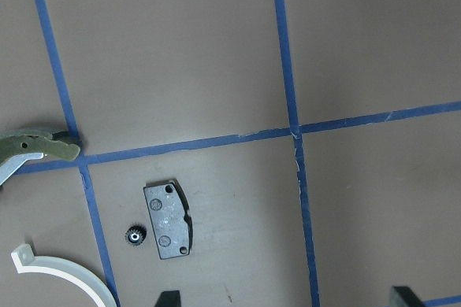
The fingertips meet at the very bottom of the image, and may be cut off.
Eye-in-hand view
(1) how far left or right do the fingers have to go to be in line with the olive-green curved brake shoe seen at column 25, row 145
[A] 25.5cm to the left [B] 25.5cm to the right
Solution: A
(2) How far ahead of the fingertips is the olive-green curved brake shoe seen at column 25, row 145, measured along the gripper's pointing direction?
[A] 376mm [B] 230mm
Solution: B
